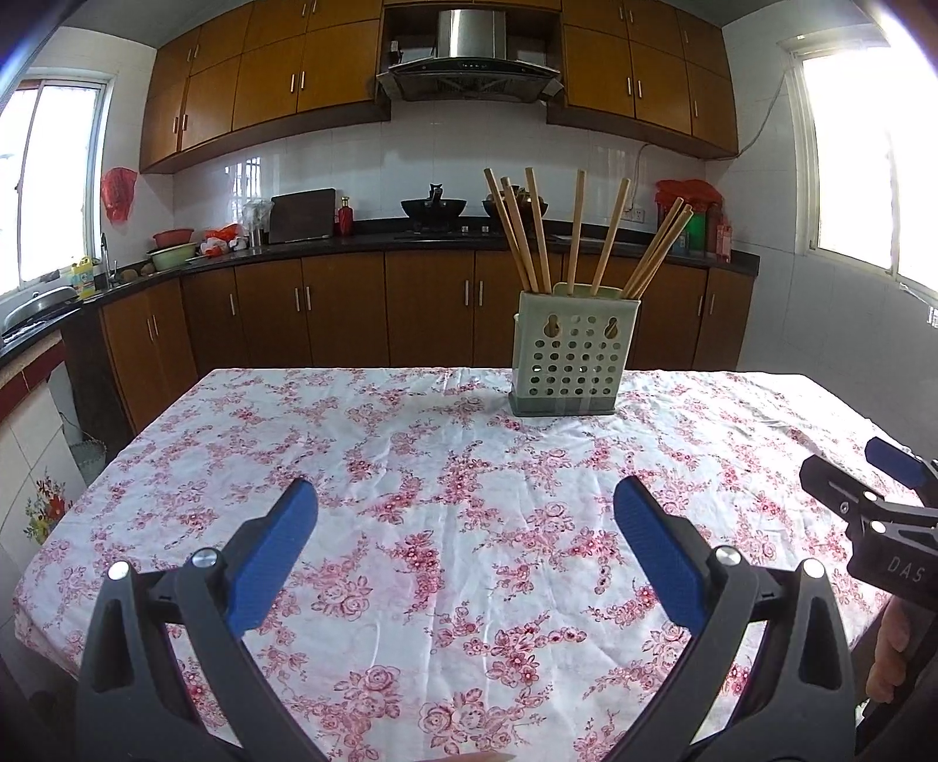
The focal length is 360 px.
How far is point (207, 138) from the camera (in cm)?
123.6
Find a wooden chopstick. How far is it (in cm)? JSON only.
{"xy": [545, 274], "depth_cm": 32.9}
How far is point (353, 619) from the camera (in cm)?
17.7
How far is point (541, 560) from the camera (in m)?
0.226
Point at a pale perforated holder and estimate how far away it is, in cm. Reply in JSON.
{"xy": [571, 342], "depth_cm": 37.5}
